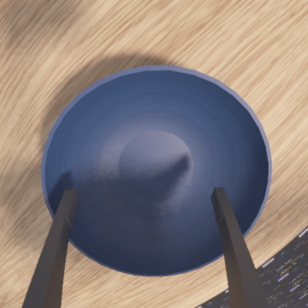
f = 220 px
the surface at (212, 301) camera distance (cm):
124.8
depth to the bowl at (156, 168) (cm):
19.2
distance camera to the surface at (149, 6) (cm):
15.2
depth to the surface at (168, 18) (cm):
15.6
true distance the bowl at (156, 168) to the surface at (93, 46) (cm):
11.8
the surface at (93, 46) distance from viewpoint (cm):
16.1
